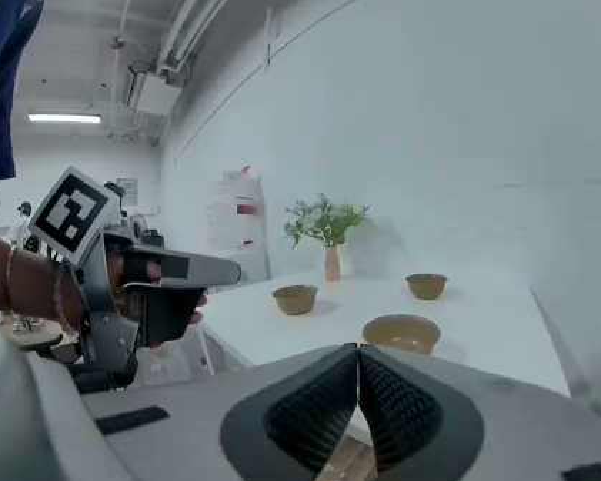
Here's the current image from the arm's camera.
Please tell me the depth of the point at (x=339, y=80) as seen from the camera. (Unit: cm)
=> 89.1 centimeters
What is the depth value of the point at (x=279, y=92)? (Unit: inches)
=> 49.2 inches
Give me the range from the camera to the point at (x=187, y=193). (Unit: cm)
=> 284.0 centimeters
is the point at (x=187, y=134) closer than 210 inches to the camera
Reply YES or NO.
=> YES
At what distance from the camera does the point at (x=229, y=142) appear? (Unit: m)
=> 1.798 meters
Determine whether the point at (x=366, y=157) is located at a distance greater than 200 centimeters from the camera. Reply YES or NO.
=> NO
